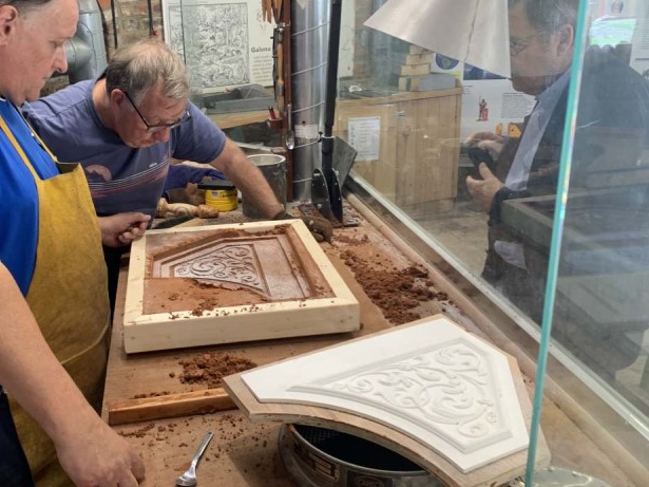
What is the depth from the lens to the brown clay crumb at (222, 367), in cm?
125.5
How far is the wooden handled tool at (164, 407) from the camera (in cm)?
112.7
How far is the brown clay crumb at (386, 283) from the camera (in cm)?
158.3
